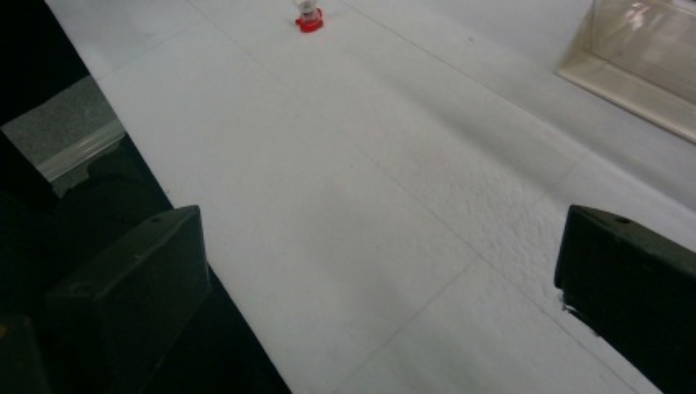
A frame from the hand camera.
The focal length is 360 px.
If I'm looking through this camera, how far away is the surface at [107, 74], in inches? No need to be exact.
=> 12
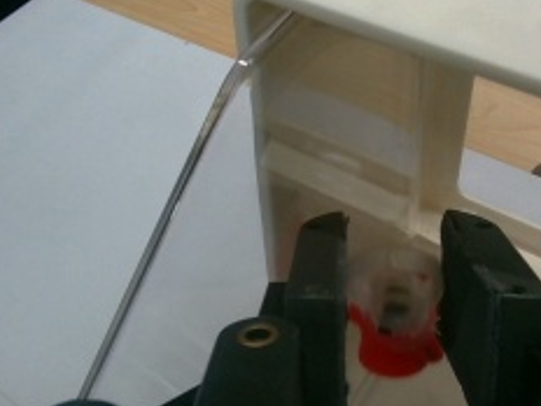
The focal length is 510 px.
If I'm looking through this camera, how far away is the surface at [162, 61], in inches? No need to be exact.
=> 19
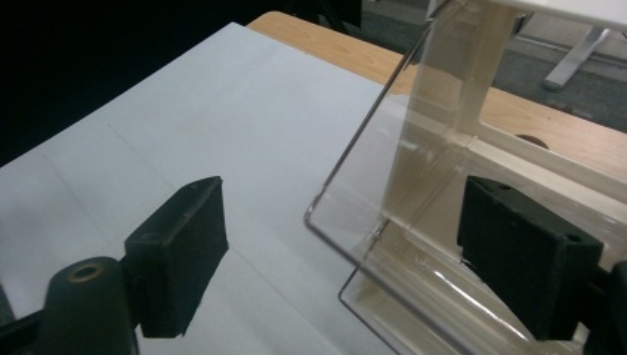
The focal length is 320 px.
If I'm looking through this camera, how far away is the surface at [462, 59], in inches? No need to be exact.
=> 6
